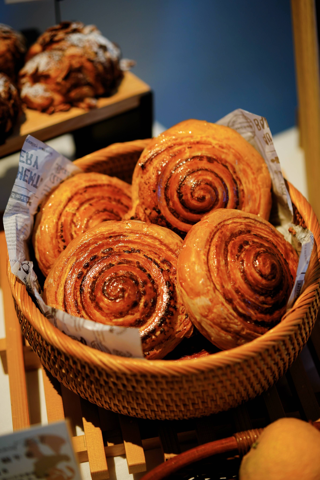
How far away from the viewer does the swirl pastry at pixel (123,282) sit?

15.3 inches, roughly.

Could a parallel gripper set to 6 inches close around the swirl pastry at pixel (123,282)? True or false?

True.

